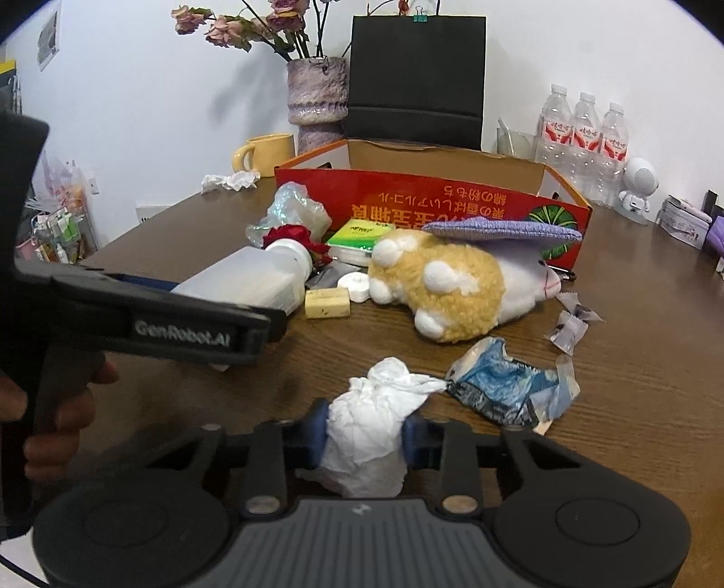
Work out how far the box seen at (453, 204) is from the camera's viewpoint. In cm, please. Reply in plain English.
29.9 centimetres, roughly.

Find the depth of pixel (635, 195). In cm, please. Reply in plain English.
About 48.1 centimetres.

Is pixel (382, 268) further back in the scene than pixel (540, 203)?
no

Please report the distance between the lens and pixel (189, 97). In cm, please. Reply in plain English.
Depth: 73.9 centimetres.

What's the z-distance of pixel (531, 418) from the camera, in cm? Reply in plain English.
15.2 centimetres from the camera.

